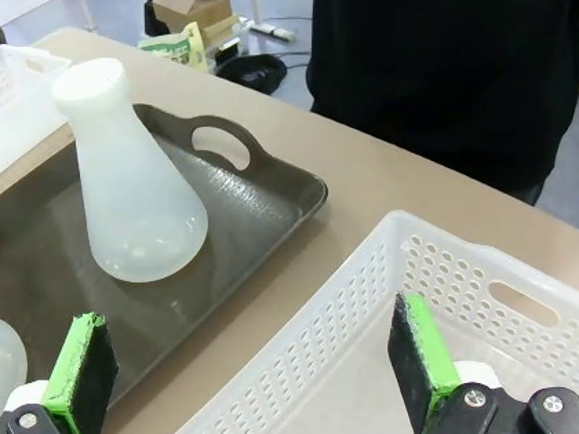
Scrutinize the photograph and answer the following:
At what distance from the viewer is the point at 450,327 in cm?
34.7

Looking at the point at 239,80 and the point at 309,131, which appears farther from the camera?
the point at 239,80

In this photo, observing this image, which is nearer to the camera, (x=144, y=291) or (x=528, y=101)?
(x=144, y=291)

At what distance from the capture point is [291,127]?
53.4 cm

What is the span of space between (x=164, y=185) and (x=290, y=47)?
91.25 inches

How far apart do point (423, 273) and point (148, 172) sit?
20.8 centimetres

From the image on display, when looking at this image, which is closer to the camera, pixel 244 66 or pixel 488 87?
pixel 488 87

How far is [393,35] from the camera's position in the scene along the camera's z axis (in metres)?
0.476

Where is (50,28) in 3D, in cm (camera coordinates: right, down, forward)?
(-172.9, -138.6, 318.3)

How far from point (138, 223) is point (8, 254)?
18.3cm

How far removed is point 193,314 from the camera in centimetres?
37.6

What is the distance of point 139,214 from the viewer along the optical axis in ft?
1.169

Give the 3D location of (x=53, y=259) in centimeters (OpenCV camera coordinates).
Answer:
(-21.8, 4.1, 42.8)

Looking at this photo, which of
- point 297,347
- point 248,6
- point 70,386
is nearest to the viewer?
point 70,386

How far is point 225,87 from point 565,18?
40.5 centimetres

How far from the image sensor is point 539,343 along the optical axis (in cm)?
29.6

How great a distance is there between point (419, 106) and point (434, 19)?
0.103 metres

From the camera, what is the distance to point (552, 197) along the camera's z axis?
5.233ft

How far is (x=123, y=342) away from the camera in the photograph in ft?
1.185

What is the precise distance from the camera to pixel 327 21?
1.791 feet

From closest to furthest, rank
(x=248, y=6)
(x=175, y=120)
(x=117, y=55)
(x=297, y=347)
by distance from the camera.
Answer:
(x=297, y=347) → (x=175, y=120) → (x=117, y=55) → (x=248, y=6)

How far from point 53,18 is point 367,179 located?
12.194ft

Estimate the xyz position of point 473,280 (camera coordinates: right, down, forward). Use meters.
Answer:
(0.121, 0.041, 0.311)
